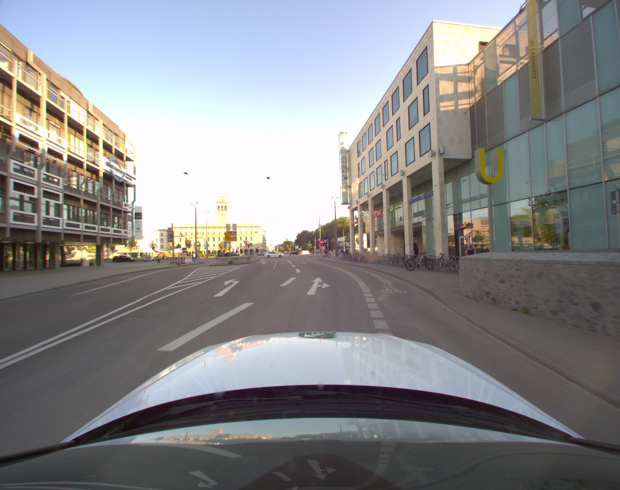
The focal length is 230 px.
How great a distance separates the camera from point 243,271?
639 inches

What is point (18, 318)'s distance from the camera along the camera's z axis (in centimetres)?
533

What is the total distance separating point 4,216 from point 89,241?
9844mm

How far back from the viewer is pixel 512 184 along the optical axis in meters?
17.0

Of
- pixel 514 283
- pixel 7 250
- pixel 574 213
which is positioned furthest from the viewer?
pixel 7 250

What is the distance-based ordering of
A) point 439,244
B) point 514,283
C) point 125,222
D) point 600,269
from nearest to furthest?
point 600,269 < point 514,283 < point 439,244 < point 125,222

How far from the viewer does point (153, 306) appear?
232 inches

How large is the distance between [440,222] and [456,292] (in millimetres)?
14912

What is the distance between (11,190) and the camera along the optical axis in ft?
61.2

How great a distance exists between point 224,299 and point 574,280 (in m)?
7.64

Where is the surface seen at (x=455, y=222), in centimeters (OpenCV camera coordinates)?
(1601, -234, 2641)

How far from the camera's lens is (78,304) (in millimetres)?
6547

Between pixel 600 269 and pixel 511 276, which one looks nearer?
pixel 600 269

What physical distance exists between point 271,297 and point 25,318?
5.60 m

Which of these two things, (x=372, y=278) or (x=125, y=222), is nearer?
(x=372, y=278)

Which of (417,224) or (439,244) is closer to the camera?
(439,244)

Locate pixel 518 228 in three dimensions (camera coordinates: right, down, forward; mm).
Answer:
(14985, -1073, 17011)

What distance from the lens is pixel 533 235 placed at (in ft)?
51.1

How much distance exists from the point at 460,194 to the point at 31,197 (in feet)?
126

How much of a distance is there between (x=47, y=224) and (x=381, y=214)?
120 ft

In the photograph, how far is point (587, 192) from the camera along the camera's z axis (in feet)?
42.0

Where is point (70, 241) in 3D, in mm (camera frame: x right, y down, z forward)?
(-27003, -274, 25741)

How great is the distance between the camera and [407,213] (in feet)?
81.6
